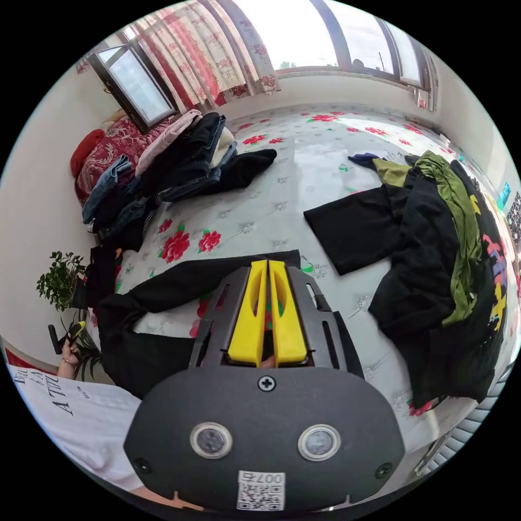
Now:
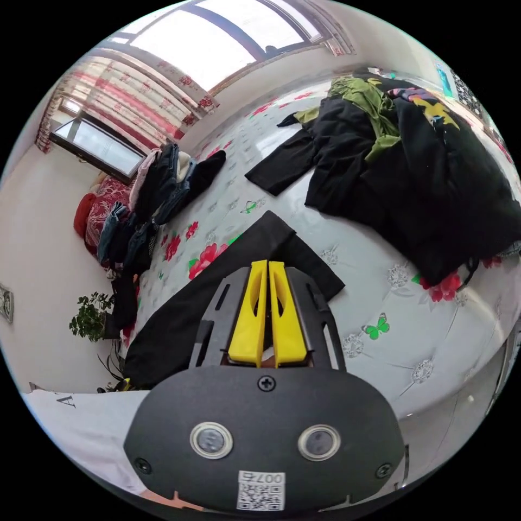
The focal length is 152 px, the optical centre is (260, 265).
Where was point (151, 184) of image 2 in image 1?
[173, 155]
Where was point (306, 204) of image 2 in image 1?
[370, 310]
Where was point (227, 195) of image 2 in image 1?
[271, 222]
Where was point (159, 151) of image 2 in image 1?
[198, 116]
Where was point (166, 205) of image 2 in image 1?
[182, 187]
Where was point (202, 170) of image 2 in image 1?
[243, 166]
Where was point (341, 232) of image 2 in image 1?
[385, 354]
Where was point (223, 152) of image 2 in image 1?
[274, 153]
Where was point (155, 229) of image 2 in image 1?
[157, 203]
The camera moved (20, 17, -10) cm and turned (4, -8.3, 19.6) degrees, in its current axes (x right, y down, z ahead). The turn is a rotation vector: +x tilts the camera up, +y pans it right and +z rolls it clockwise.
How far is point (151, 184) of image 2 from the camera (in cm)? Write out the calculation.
Match in image 1: (173, 155)
Lens distortion: too large to triangulate
Depth ~ 62.4 cm
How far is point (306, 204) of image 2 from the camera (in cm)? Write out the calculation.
Match in image 1: (370, 310)
Lens distortion: too large to triangulate
Depth ~ 34.5 cm
